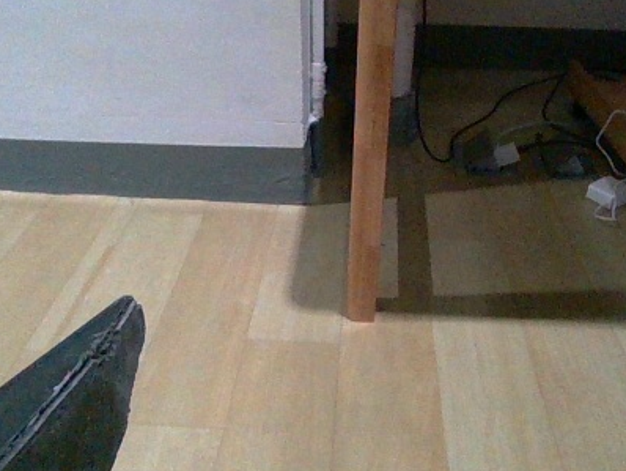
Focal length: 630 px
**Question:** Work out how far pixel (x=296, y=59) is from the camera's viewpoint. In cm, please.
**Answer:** 95.0 cm

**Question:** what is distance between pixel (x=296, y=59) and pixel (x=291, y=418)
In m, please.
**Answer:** 0.524 m

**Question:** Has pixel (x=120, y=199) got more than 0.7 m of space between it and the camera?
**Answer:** yes

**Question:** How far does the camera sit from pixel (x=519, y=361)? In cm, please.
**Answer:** 80.3 cm

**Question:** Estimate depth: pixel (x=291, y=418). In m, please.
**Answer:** 0.740 m

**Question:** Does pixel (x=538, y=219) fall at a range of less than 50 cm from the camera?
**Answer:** no

